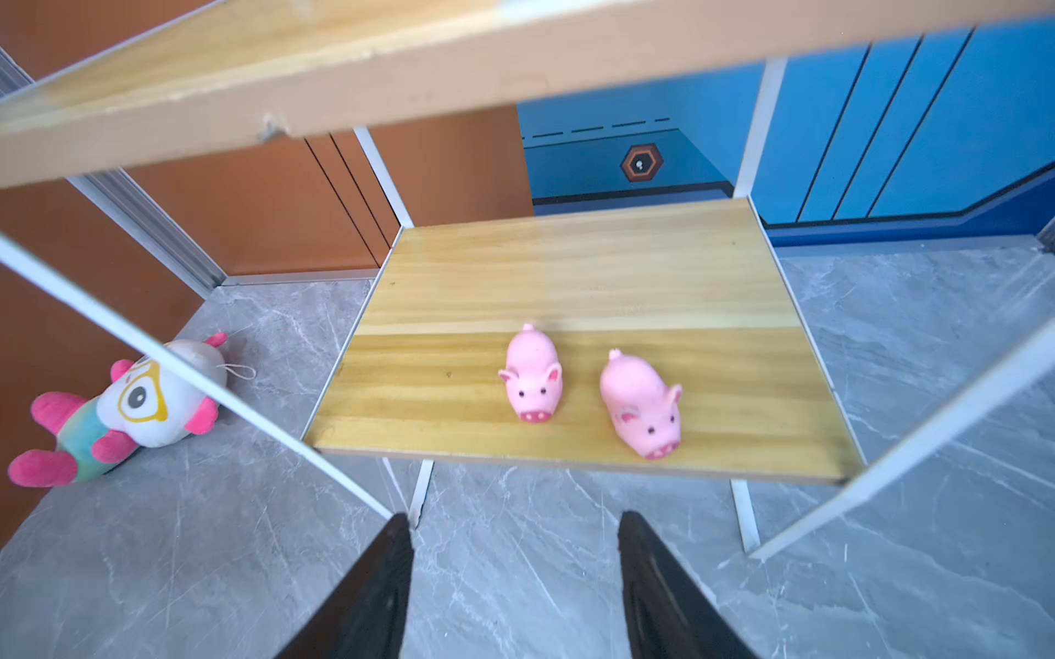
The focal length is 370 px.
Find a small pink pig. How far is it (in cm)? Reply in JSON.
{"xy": [533, 372], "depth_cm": 19.2}
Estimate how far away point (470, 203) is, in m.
0.505
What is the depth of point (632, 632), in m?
0.085
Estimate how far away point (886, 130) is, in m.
0.374
